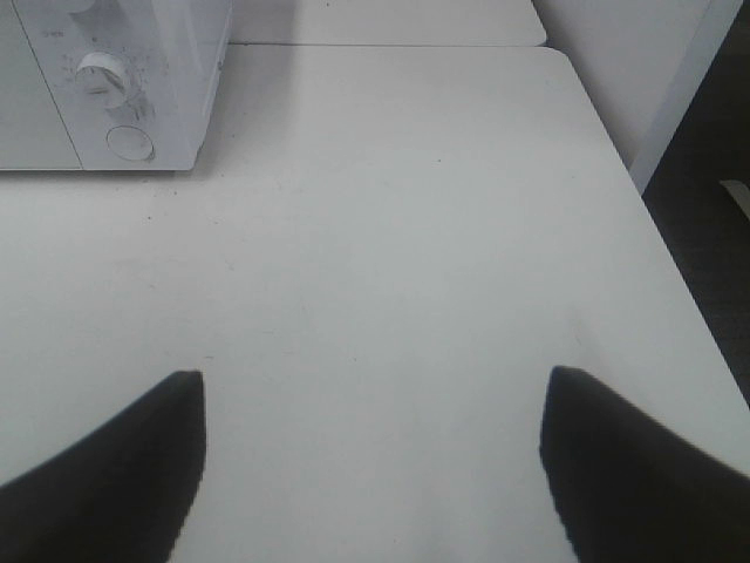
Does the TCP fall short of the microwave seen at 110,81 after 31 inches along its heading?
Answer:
nope
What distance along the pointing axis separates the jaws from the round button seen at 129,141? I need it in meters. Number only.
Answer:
0.390
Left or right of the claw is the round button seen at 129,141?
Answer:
left
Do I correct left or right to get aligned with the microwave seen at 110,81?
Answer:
left
